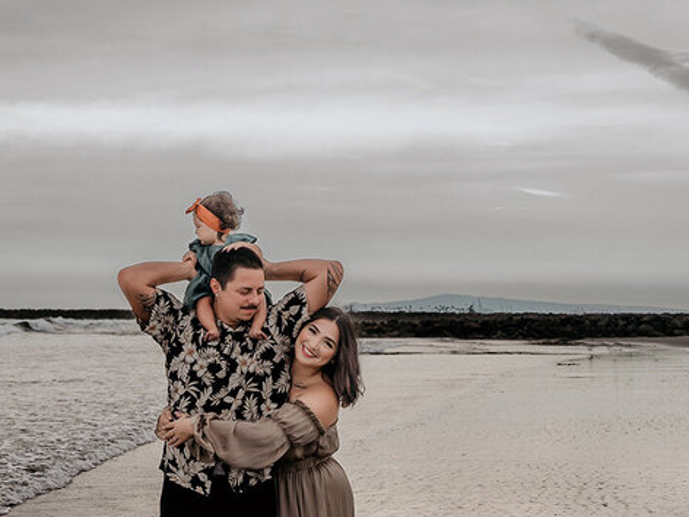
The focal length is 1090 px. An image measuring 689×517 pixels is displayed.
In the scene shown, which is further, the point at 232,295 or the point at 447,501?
the point at 447,501

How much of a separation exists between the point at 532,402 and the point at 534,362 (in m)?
15.4

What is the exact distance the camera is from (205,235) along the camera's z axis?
452 cm

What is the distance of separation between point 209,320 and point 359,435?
10916mm

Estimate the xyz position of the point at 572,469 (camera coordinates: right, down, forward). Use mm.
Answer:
(2433, 2299, 12077)

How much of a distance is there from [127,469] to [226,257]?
8486 mm

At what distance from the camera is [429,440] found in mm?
14662

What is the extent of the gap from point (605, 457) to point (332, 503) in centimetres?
884

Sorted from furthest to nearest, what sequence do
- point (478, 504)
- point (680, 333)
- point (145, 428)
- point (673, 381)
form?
1. point (680, 333)
2. point (673, 381)
3. point (145, 428)
4. point (478, 504)

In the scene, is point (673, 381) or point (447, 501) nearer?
point (447, 501)

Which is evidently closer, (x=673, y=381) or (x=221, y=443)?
(x=221, y=443)

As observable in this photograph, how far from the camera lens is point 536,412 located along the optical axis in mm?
18420

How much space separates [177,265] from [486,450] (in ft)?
31.8

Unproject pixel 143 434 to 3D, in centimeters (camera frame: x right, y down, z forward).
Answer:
(-295, 259, 1560)

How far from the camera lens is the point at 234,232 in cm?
451

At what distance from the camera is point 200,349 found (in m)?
4.55

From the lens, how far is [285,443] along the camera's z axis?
444 centimetres

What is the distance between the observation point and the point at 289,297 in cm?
470

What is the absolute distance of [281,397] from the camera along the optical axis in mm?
4662

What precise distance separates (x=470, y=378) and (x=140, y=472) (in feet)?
54.0

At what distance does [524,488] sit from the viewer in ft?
35.6

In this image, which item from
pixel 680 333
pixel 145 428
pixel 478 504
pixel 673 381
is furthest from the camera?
pixel 680 333

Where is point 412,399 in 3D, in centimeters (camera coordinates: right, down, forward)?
(127, 274, 2121)
